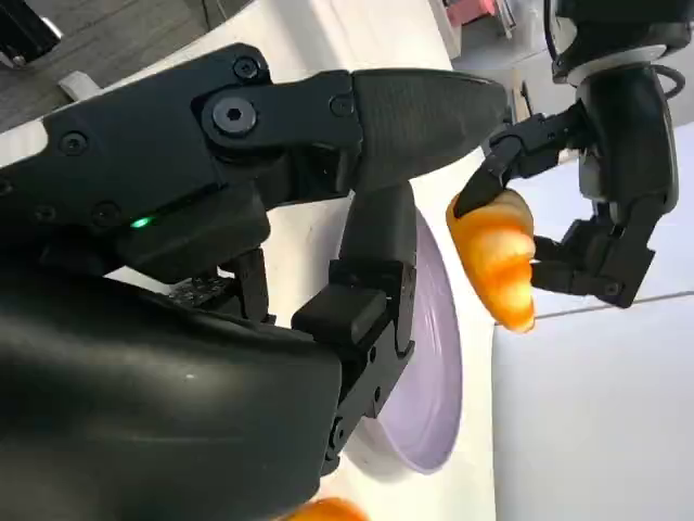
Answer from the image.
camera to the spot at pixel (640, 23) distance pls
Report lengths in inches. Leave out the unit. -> 7.5
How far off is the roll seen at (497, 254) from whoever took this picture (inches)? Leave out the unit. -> 8.9
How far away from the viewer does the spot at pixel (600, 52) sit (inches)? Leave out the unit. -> 7.9
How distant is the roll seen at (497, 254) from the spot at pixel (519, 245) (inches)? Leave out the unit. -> 0.5
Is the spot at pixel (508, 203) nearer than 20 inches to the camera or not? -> Yes
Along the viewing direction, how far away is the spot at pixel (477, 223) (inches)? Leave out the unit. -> 9.1
